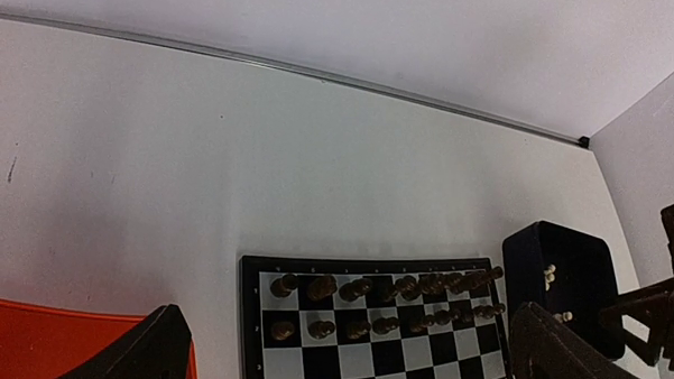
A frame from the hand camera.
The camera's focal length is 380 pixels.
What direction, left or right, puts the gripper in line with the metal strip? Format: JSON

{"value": "left"}

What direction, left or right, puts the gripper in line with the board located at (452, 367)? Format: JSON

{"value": "right"}

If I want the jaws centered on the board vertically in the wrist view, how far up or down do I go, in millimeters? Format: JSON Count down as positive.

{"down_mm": 250}

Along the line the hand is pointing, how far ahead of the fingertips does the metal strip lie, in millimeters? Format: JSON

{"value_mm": 345}

